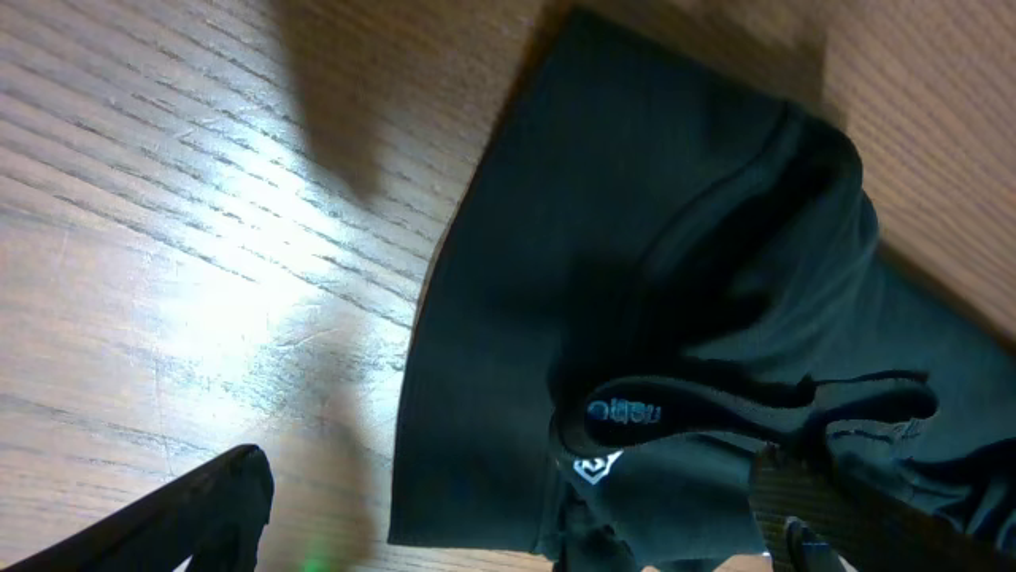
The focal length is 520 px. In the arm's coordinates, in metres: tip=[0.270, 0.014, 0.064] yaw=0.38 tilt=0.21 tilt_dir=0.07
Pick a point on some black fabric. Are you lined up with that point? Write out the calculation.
Black fabric: at (658, 256)
Where the gripper would land: (462, 278)
Error right in the image ≈ 0.059 m
Error up in the image ≈ 0.007 m
Image right, in the arm's axes = (cos(yaw), sin(yaw)) = (cos(0.38), sin(0.38)) = (0.929, 0.371)
Image up, in the arm's axes = (-sin(yaw), cos(yaw)) = (-0.371, 0.929)
Move = error right × image right + error up × image up = 0.059 × (0.929, 0.371) + 0.007 × (-0.371, 0.929) = (0.052, 0.028) m
Target = tip + move = (0.270, 0.014) + (0.052, 0.028) = (0.322, 0.042) m
Distance to move = √(0.052² + 0.028²) = 0.059 m
Lined up (within 0.02 m)? 0.059 ≥ 0.02, so no
